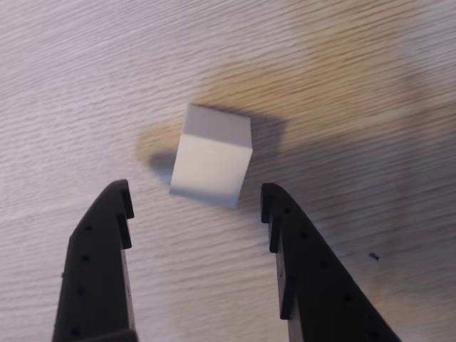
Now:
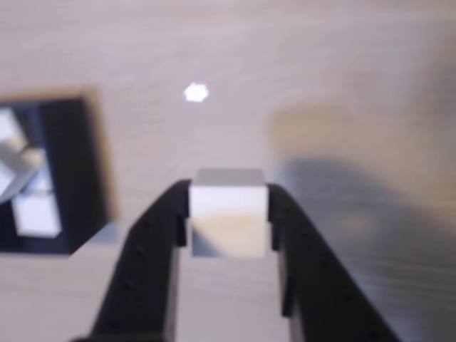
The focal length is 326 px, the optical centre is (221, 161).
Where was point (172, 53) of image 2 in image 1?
out of view
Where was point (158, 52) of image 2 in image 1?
out of view
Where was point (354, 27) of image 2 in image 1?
out of view
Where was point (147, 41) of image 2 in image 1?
out of view
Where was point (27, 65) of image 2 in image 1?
out of view
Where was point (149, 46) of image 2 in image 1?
out of view
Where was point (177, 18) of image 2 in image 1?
out of view
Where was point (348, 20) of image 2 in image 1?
out of view
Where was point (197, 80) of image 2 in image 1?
out of view
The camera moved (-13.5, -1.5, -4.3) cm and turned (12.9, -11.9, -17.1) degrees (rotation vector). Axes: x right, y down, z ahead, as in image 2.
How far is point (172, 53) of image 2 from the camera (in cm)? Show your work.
Same point in image 1: out of view, so can't triangulate
Depth ≈ 19.0 cm
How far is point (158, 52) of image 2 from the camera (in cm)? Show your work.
Same point in image 1: out of view, so can't triangulate
Depth ≈ 19.1 cm
